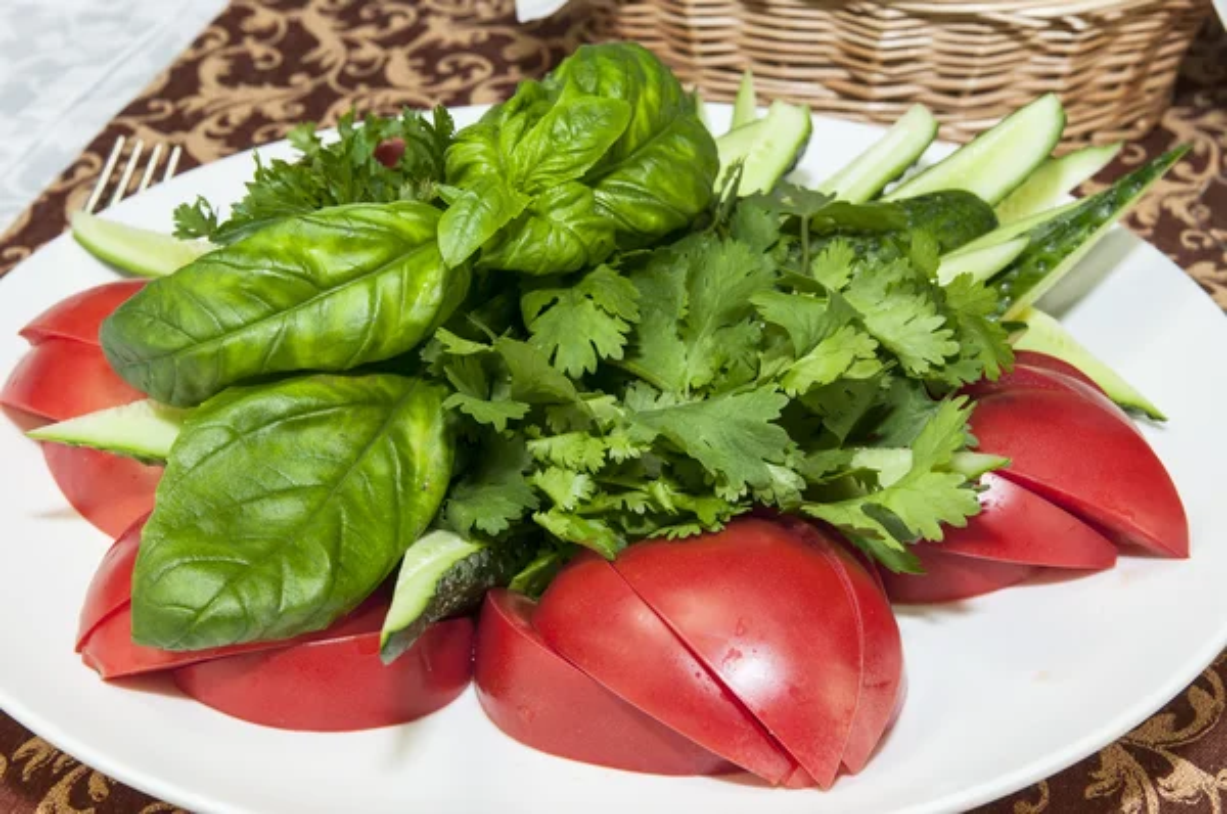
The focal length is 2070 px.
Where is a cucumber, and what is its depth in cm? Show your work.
Pixel: (1074, 236)
Opposite edges: (1001, 301), (1187, 146)
Span in the image = √((1187 − 1001)² + (301 − 146)²) = 242 px
Real span ≈ 5.9 cm
Depth = focal length × real span / span in the image = 2070 × 5.9 / 242 = 50.5 cm
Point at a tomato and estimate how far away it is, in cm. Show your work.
Pixel: (338, 680)
Opposite edges: (185, 692), (471, 667)
Span in the image = √((471 − 185)² + (692 − 667)²) = 287 px
Real span ≈ 6.0 cm
Depth = focal length × real span / span in the image = 2070 × 6.0 / 287 = 43.3 cm
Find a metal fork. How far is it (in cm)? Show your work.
Pixel: (131, 170)
Opposite edges: (84, 207), (178, 146)
Span in the image = √((178 − 84)² + (207 − 146)²) = 112 px
Real span ≈ 3.6 cm
Depth = focal length × real span / span in the image = 2070 × 3.6 / 112 = 66.5 cm
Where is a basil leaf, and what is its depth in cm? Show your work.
Pixel: (289, 303)
Opposite edges: (109, 356), (461, 266)
Span in the image = √((461 − 109)² + (356 − 266)²) = 363 px
Real span ≈ 7.5 cm
Depth = focal length × real span / span in the image = 2070 × 7.5 / 363 = 42.8 cm
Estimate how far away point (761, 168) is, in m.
0.549
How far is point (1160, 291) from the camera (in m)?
0.527
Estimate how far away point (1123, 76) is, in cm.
66.4
